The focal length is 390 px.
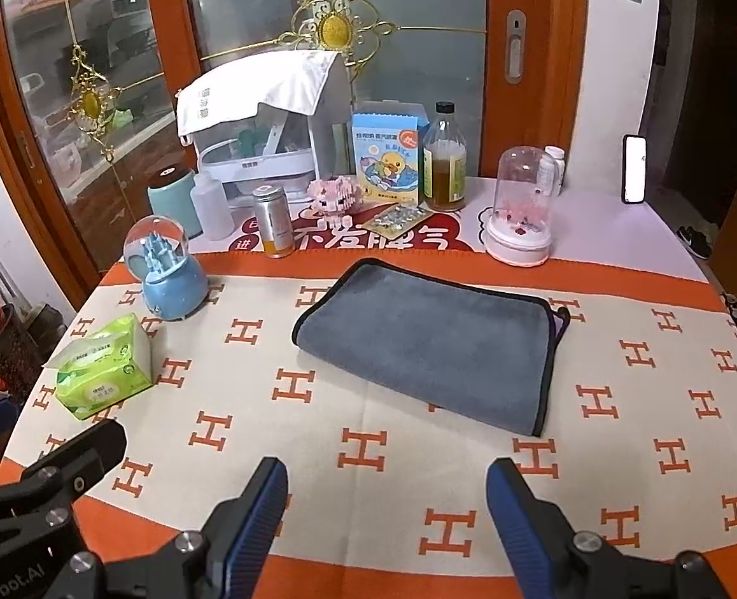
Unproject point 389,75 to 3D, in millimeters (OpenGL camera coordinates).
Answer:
(37, 476, -723)

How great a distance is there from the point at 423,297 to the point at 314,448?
0.239 m

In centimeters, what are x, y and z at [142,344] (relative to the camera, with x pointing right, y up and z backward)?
(-30.7, -4.9, -46.5)

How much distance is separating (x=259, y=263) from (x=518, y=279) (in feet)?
1.303

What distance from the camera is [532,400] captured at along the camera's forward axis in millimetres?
357

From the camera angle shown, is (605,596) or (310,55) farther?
(310,55)

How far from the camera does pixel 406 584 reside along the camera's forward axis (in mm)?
260

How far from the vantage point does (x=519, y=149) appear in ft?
1.599

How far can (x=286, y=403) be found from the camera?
41.1 cm

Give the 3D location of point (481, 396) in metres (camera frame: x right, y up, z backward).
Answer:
(0.115, -0.096, -0.374)

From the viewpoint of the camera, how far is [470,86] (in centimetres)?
71.6

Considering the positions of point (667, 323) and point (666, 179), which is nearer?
point (667, 323)

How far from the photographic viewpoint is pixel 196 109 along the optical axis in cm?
61.3

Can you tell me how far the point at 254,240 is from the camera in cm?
66.9

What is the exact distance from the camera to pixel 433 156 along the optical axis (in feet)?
2.044

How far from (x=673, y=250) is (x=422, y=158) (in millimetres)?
518

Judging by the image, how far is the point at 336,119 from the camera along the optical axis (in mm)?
735

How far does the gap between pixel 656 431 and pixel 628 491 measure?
8.9 centimetres

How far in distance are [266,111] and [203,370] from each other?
45.8cm

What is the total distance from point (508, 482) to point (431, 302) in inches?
15.71

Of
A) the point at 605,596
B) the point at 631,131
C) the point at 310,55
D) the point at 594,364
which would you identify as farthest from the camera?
the point at 631,131

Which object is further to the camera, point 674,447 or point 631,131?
point 631,131

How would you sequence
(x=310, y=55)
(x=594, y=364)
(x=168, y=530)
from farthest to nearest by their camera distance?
(x=310, y=55)
(x=594, y=364)
(x=168, y=530)
